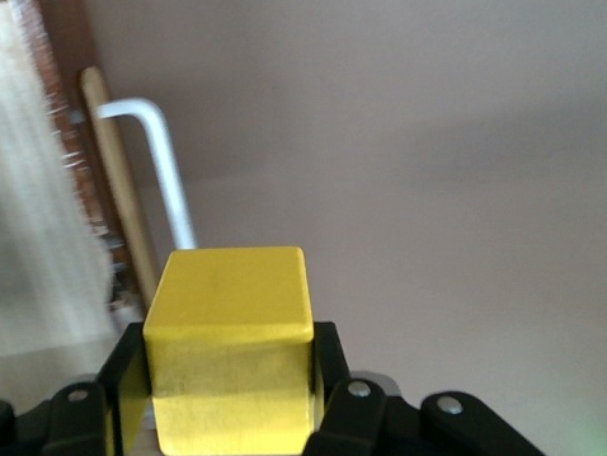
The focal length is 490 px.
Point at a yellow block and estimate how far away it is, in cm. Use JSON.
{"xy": [230, 323], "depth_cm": 13.6}
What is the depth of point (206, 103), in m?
0.415
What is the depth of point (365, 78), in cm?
40.6
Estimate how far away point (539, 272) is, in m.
0.459
